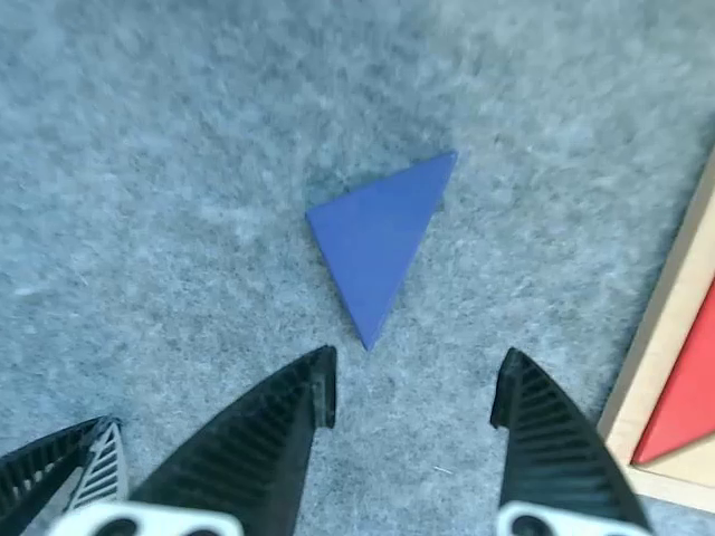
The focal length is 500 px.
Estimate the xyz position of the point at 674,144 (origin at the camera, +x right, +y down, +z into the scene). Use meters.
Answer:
(0.087, -0.036, 0.145)

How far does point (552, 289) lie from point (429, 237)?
1.64 inches

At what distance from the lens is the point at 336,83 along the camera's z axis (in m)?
0.14

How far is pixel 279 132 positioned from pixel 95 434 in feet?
0.38

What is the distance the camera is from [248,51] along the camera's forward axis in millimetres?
144

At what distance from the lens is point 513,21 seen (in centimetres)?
14.0

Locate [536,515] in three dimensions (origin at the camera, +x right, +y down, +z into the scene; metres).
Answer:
(0.025, 0.037, 0.075)

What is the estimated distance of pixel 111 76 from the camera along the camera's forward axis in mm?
148

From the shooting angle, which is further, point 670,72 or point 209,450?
point 670,72

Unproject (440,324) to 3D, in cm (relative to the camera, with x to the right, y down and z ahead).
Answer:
(2.3, 1.8, 16.2)

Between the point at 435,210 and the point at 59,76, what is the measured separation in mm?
118

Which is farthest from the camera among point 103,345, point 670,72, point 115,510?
point 103,345

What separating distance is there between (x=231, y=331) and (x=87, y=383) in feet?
0.18

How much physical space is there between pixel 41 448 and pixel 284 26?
0.14 metres

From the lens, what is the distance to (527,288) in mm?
158

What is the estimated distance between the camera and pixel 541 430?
9.5cm

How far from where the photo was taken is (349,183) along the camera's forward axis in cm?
15.2

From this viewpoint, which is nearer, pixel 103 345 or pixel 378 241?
pixel 378 241

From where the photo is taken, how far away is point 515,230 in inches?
6.04

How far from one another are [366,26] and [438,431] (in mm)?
129

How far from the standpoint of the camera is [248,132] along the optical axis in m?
0.15

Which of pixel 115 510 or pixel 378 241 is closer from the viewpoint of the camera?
pixel 115 510

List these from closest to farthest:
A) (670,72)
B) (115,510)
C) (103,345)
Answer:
(115,510) < (670,72) < (103,345)
